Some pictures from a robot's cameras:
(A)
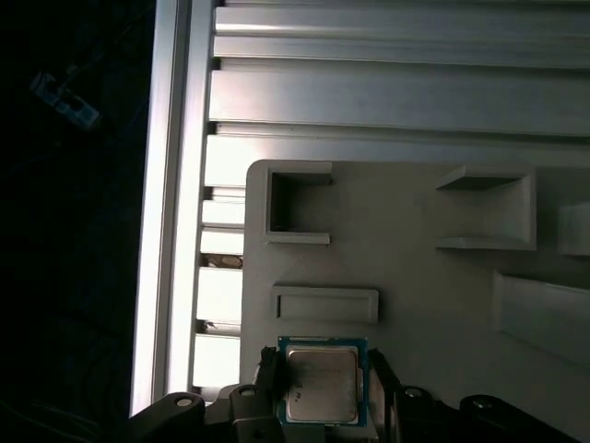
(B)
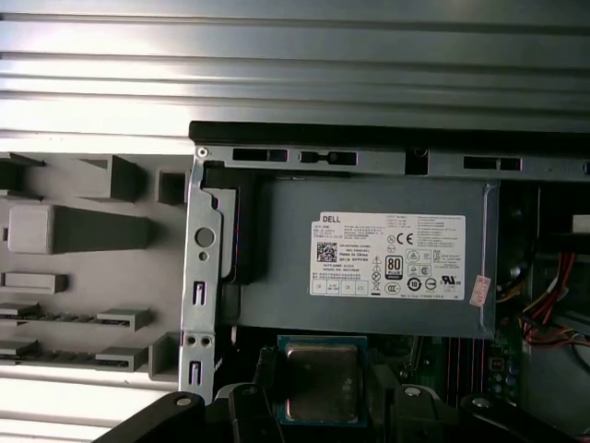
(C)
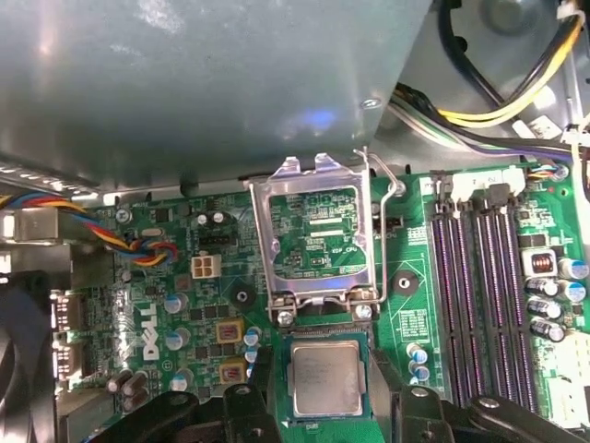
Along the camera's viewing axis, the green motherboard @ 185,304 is 17.4 centimetres out.
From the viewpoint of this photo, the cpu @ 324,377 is 16.2 centimetres away.
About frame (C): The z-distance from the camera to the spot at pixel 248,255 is 17.4 centimetres.
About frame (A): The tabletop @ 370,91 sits 21.7 centimetres from the camera.
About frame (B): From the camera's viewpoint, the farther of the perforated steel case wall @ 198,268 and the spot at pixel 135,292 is the spot at pixel 135,292.
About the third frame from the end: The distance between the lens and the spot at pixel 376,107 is 21.7 centimetres.
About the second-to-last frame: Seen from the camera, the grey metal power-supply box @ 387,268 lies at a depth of 18.5 centimetres.
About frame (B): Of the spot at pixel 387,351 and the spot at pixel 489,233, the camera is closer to the spot at pixel 489,233.
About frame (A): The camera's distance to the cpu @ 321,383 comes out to 14.9 centimetres.
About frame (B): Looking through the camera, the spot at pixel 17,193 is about 32.8 centimetres away.
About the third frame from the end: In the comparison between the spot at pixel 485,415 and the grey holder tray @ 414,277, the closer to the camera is the spot at pixel 485,415.
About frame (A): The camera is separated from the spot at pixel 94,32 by 111.2 centimetres.
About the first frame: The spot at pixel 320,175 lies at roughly 18.1 centimetres from the camera.
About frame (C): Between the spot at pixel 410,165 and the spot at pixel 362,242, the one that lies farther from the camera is the spot at pixel 410,165.
